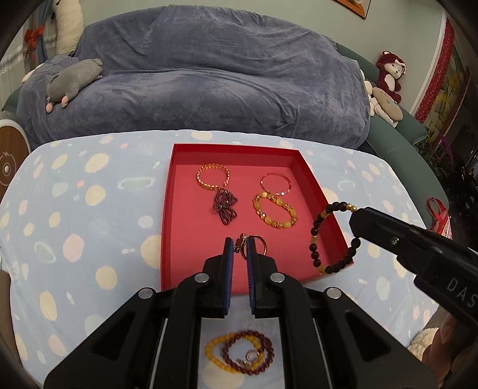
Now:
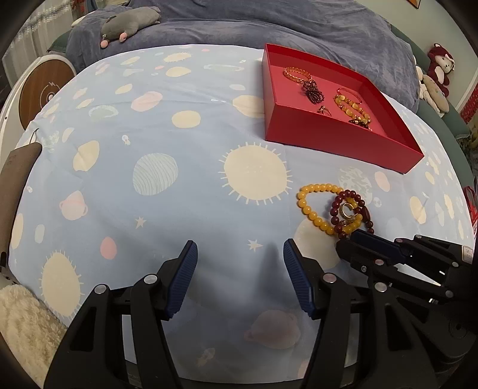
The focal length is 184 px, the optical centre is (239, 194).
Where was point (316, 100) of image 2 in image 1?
[228, 219]
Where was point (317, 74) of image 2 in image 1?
[240, 162]
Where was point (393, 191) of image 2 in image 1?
hidden
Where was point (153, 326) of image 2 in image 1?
on the gripper
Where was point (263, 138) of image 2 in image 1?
hidden
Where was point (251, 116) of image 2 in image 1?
[157, 269]
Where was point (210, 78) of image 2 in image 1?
[121, 209]
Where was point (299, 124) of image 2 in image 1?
hidden
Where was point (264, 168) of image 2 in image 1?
hidden
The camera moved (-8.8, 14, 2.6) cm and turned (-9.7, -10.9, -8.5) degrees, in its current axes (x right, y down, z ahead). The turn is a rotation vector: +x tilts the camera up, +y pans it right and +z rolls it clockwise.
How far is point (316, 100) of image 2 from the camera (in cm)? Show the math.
In image 1: (228, 219)
Lens distortion: too large to triangulate
Depth by eye ≈ 24.5 cm
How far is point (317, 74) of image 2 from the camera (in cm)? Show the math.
In image 1: (240, 162)
Lens distortion: too large to triangulate
Depth by eye ≈ 30.2 cm
